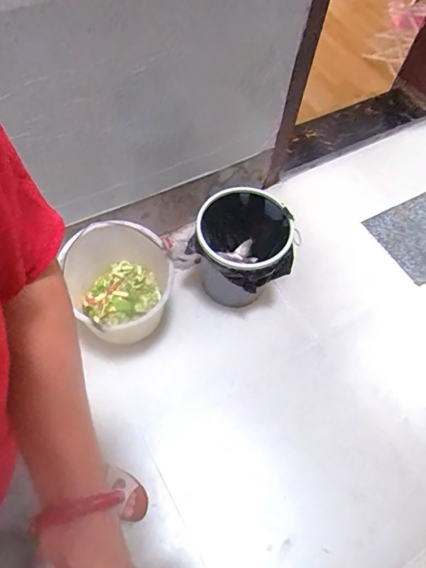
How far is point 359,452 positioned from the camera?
118.3 centimetres

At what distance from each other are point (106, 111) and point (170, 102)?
0.18 metres

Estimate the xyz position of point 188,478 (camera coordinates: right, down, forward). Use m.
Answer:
(-0.063, 0.500, 1.106)

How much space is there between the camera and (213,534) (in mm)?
1029

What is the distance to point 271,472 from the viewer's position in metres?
1.16

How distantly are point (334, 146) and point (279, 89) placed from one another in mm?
517

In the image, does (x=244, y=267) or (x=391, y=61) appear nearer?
(x=244, y=267)

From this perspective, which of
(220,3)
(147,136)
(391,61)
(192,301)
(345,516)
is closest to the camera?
(220,3)

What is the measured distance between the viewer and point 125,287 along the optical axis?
4.189 feet

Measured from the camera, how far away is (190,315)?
136.0cm

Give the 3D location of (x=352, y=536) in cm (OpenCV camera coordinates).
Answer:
(34.5, 62.5, 106.8)

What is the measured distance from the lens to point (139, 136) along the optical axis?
1226 mm

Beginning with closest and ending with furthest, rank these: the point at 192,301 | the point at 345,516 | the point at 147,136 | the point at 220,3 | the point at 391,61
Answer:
the point at 220,3 < the point at 345,516 < the point at 147,136 < the point at 192,301 < the point at 391,61

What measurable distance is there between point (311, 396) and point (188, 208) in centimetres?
70.7

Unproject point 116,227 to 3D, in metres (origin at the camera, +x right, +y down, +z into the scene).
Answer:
(-0.281, -0.164, 1.241)

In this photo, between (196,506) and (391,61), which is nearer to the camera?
(196,506)

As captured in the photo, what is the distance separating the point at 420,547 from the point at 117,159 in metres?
1.29

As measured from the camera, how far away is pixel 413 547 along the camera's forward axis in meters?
1.06

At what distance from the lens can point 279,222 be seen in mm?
1183

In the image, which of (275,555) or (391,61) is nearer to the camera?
(275,555)

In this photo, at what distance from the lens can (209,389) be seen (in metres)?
1.27

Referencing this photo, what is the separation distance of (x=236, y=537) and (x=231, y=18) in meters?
1.26

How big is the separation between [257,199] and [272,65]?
13.80 inches
